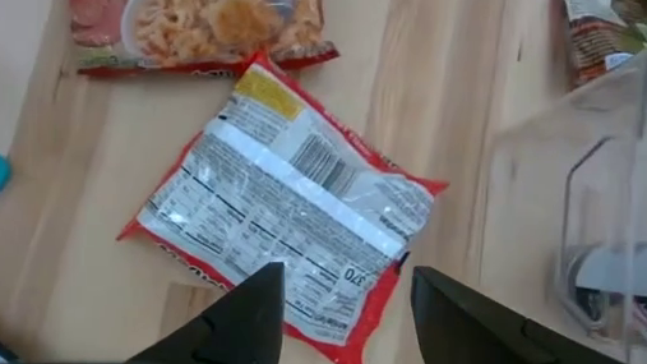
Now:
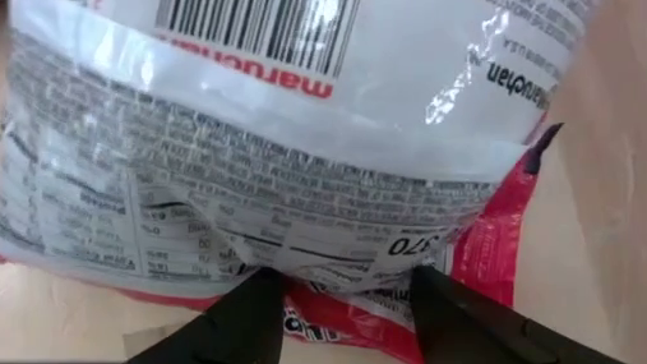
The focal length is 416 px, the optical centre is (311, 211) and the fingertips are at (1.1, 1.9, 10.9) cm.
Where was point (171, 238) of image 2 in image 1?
[250, 243]
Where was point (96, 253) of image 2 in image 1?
[208, 240]
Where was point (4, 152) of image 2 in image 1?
[188, 184]
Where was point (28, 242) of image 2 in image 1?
[177, 225]
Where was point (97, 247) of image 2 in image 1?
[212, 237]
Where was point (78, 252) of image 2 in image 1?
[198, 237]
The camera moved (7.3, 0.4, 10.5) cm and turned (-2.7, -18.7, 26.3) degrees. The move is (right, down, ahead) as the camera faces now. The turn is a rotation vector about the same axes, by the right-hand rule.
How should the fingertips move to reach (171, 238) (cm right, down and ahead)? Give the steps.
Match in image 1: (250, 243)
Lens distortion: small
Without the rotation = (250, 243) rotated by (2.7, 18.7, -26.3) degrees = (399, 217)
Disparity in x = 399 - 171 = 228 px
Pixels from centre = 399 - 311 = 88 px
Depth = (focal length · move right - pixels from centre · move ahead) / disparity = (416 · 7.3 - 88 · 10.5) / 228 = (3036.8 - 924) / 228 = 2112.8 / 228 = 9.3 cm
Right of the camera = (x - centre x) · depth / focal length = (171 - 311) · 9.3 / 416 = -3.1 cm
Down from the camera = (y - centre y) · depth / focal length = (238 - 211) · 9.3 / 416 = 0.6 cm
From the fingertips = (right, down, depth) - fingertips = (-3.1, 0.6, 9.3) - (1.1, 1.9, 10.9) = (-4.2, -1.3, -1.6) cm
If I closed now, would that point be between the fingertips? maybe
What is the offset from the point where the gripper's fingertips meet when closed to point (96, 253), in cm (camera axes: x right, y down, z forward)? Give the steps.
Match in image 1: (208, 240)
Lens distortion: small
Without the rotation = (208, 240) rotated by (2.7, 18.7, -26.3) degrees = (360, 232)
Disparity in x = 360 - 96 = 264 px
Pixels from centre = 360 - 311 = 49 px
Depth = (focal length · move right - pixels from centre · move ahead) / disparity = (416 · 7.3 - 49 · 10.5) / 264 = (3036.8 - 514.5) / 264 = 2522.3 / 264 = 9.6 cm
Right of the camera = (x - centre x) · depth / focal length = (96 - 311) · 9.6 / 416 = -5.0 cm
Down from the camera = (y - centre y) · depth / focal length = (253 - 211) · 9.6 / 416 = 1.0 cm
From the fingertips = (right, down, depth) - fingertips = (-5.0, 1.0, 9.6) - (1.1, 1.9, 10.9) = (-6.1, -0.9, -1.3) cm
If I closed now, would that point be between the fingertips? no
